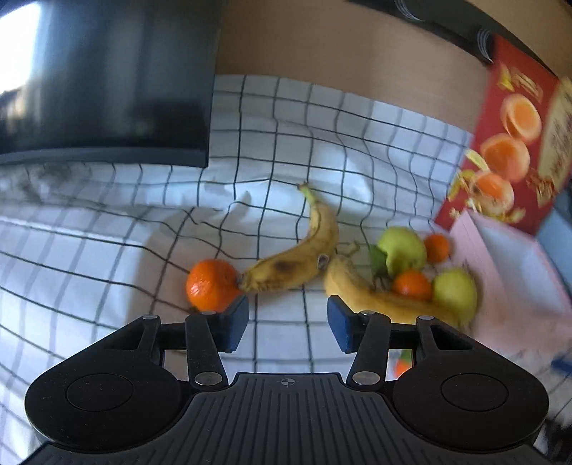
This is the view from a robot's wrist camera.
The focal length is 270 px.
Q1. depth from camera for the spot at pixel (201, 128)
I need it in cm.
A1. about 22.9 cm

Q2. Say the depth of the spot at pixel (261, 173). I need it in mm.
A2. about 344 mm

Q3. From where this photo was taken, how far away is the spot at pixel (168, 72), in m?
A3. about 0.196 m

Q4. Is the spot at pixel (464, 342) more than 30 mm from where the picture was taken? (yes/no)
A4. yes

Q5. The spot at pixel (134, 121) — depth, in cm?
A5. about 21.9 cm

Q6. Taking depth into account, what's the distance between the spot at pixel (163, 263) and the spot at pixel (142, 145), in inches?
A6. about 4.8 in

